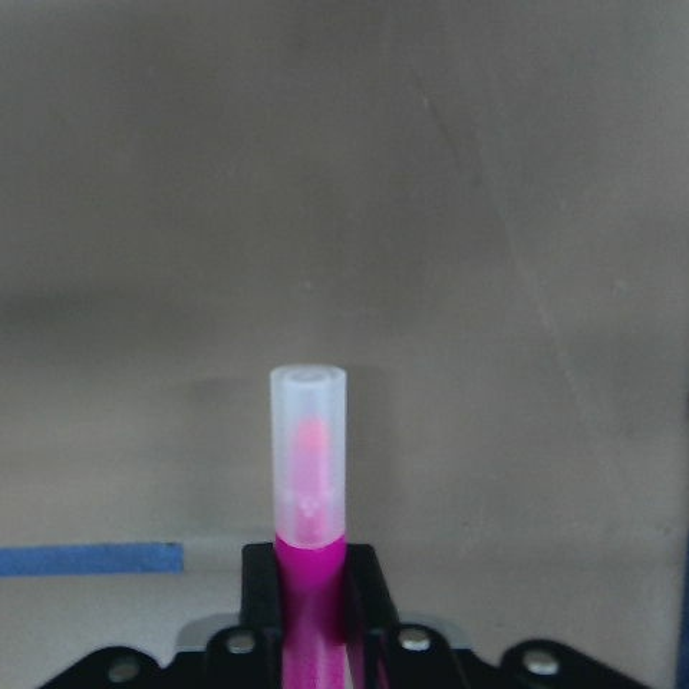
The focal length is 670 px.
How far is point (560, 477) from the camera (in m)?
0.17
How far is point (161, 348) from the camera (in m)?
0.17
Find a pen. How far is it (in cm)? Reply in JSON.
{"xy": [307, 394], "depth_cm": 13.2}
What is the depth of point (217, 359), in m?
0.17
